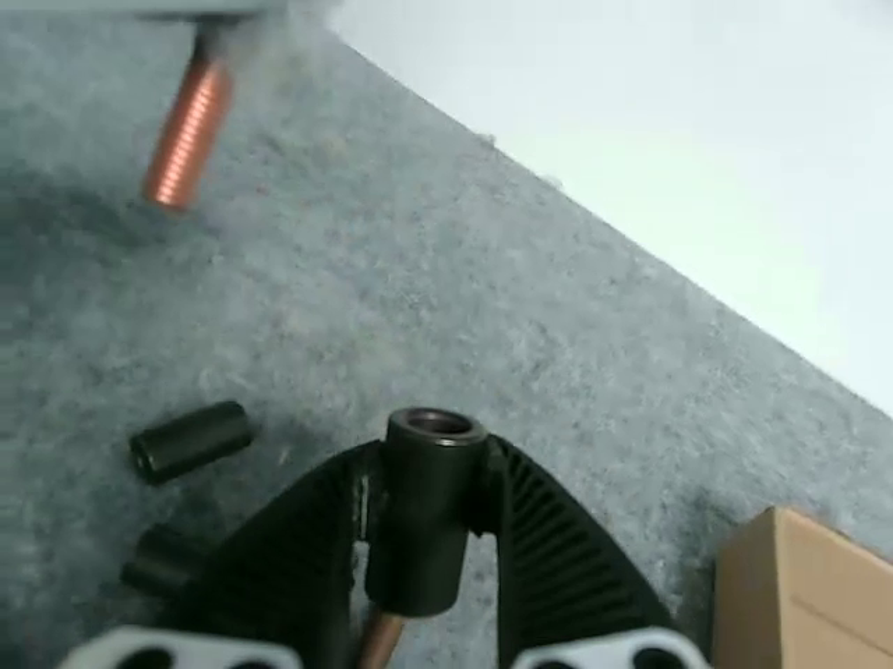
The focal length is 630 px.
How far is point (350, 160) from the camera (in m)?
0.376
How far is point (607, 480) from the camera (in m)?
0.269
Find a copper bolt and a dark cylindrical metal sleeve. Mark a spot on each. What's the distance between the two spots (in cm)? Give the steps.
Copper bolt: pixel (203, 101), depth ≈ 11.1 cm
Dark cylindrical metal sleeve: pixel (433, 449), depth ≈ 12.1 cm
Offset across the image ≈ 7.5 cm
Depth offset = 12.1 - 11.1 = 1.0 cm
Straight-line distance = √(offset across the image² + depth offset²) = √(7.5² + 1.0²) = 7.6 cm
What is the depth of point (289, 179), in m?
0.338
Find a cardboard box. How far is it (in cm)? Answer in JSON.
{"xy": [804, 598], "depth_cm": 25.5}
